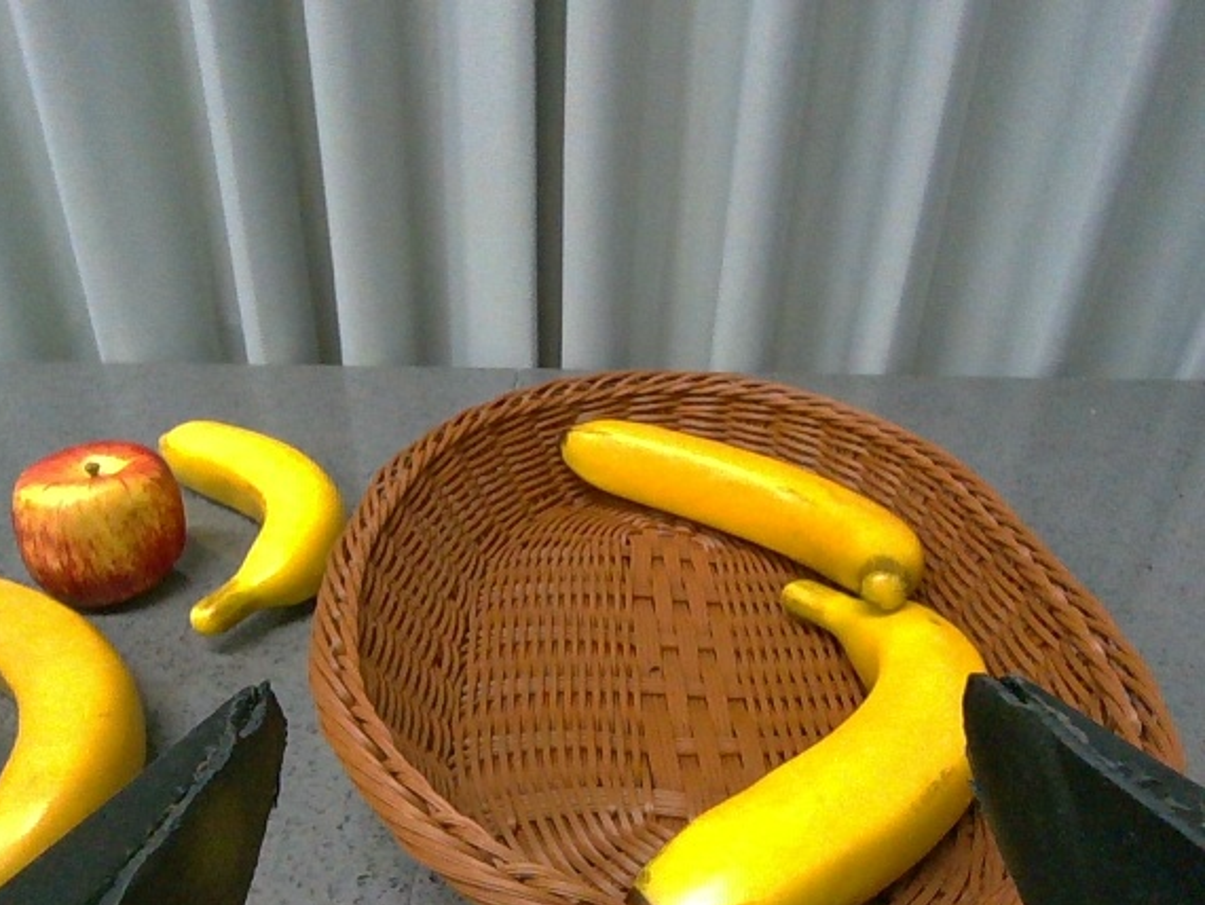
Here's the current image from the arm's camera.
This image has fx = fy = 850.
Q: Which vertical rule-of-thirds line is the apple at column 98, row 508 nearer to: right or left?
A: left
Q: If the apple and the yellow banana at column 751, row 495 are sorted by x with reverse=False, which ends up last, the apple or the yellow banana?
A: the yellow banana
